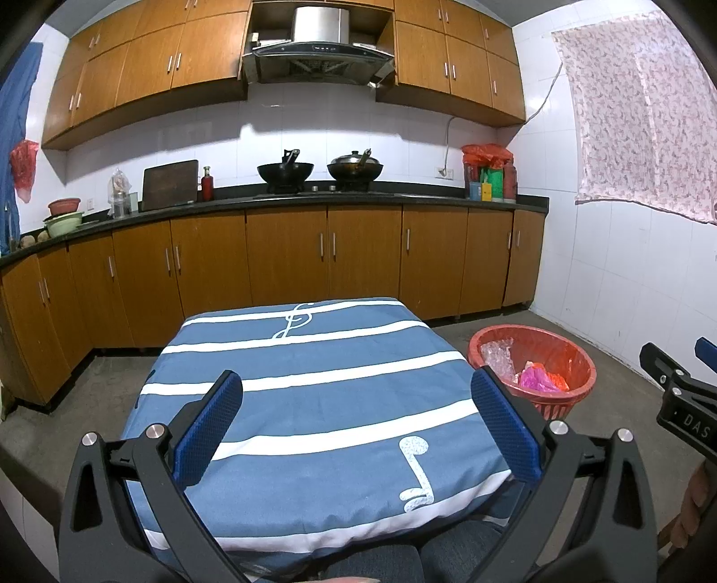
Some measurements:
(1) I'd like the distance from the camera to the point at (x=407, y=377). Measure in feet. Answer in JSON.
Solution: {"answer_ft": 1.3}
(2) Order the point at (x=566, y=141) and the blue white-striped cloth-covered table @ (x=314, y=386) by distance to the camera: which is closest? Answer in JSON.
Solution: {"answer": "blue white-striped cloth-covered table @ (x=314, y=386)"}
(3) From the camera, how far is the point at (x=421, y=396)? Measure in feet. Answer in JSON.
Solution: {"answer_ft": 1.2}
